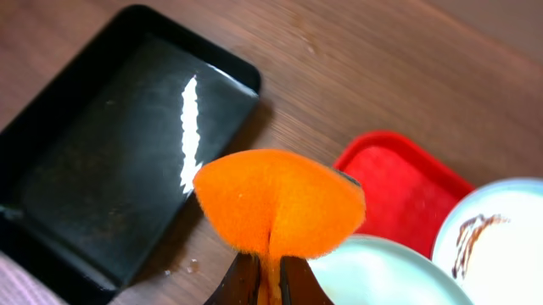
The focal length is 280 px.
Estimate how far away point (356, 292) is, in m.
0.24
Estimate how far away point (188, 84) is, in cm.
32.2
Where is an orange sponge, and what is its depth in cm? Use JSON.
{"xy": [283, 207], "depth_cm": 8.0}
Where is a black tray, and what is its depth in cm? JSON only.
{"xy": [108, 144], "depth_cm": 29.9}
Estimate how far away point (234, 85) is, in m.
0.32
